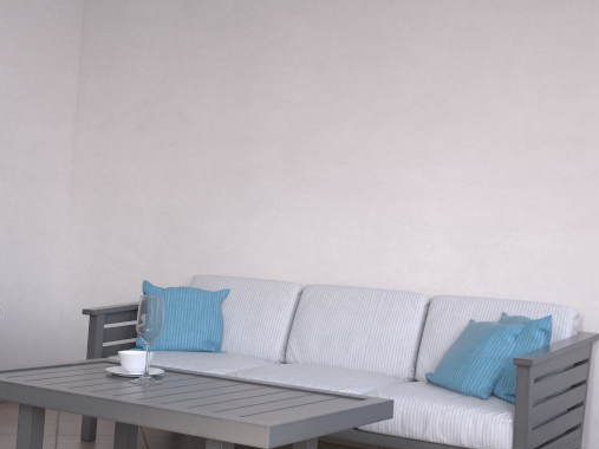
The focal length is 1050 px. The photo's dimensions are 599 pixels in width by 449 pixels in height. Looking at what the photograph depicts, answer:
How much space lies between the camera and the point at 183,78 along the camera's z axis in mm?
5695

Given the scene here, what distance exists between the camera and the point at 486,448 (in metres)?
3.80

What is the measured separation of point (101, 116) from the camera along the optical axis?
6.01 meters

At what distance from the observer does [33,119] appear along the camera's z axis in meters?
5.86

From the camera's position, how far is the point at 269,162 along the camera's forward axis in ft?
17.6

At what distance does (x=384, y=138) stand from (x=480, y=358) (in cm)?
137

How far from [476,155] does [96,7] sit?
2.58 m

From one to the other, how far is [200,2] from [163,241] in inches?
51.6

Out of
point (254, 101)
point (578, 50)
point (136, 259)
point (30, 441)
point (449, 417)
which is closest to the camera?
point (30, 441)

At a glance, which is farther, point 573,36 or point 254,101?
point 254,101

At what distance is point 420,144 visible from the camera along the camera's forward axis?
16.1ft

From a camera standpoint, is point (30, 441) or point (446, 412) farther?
point (446, 412)

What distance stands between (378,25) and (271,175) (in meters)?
0.94

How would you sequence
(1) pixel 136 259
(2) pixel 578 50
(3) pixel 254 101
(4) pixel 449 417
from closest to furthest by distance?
(4) pixel 449 417 < (2) pixel 578 50 < (3) pixel 254 101 < (1) pixel 136 259

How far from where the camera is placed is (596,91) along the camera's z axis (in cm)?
445

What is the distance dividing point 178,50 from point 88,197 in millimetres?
1018

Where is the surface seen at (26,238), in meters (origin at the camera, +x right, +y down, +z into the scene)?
(-1.50, 0.07, 5.86)

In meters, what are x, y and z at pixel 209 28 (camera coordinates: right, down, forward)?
(-0.48, -1.05, 5.61)

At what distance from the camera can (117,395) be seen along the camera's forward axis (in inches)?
128

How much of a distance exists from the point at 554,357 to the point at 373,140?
1574mm

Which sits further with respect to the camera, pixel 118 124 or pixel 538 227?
pixel 118 124

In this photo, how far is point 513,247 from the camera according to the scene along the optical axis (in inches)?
182

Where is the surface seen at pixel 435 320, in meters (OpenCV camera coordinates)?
(0.59, 0.42, 4.56)
